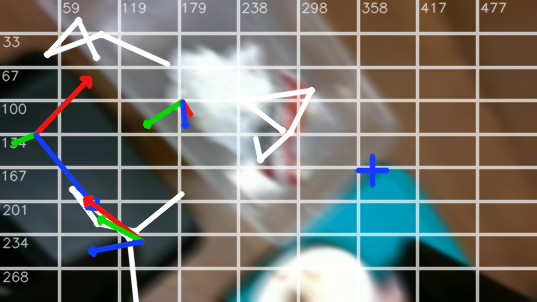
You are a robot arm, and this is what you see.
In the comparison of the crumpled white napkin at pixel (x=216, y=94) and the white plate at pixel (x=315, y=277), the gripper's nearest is the crumpled white napkin.
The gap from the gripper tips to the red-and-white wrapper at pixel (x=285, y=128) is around 25.1 cm.
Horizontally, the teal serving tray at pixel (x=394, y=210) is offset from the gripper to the right.
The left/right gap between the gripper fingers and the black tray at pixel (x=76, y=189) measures 22.7 cm left.
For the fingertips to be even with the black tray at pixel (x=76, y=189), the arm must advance 19.5 cm.
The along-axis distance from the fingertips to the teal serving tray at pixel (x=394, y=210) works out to 26.7 cm.
